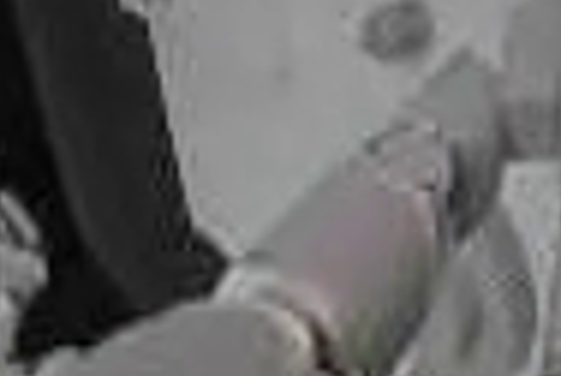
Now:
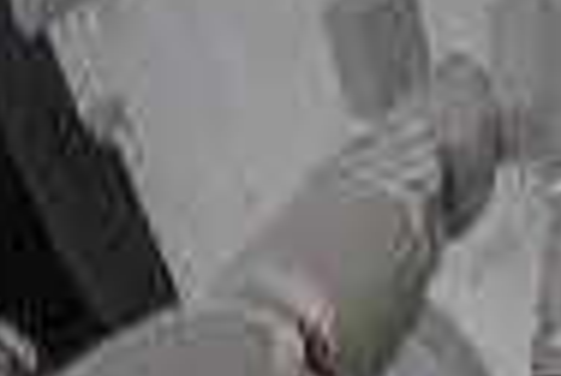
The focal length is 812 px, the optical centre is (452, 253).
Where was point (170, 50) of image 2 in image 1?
out of view
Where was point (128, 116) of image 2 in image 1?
out of view
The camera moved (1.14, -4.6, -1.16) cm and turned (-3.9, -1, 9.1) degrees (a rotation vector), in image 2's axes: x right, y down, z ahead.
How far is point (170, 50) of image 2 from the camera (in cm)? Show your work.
Match in image 1: out of view, so can't triangulate
Estimated depth: about 26.7 cm
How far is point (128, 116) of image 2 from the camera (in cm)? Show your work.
Match in image 1: out of view, so can't triangulate
Estimated depth: about 32.3 cm
